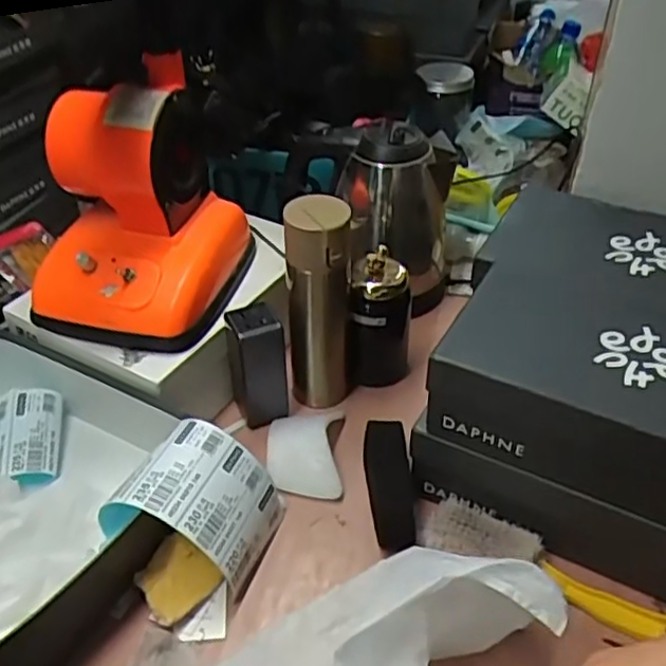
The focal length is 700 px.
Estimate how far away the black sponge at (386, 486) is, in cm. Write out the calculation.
Opposite edges: (378, 420), (401, 551)
Actual size ~ 12.9 cm
Size in the image = sqrt((401 - 378)**2 + (551 - 420)**2) = 133 px
Distance = focal length * actual size / size in the image = 700 * 12.9 / 133 = 67.9 cm
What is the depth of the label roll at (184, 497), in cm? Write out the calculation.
Opposite edges: (133, 471), (265, 548)
Actual size ~ 13.6 cm
Size in the image = sqrt((265 - 133)**2 + (548 - 471)**2) = 153 px
Distance = focal length * actual size / size in the image = 700 * 13.6 / 153 = 62.2 cm
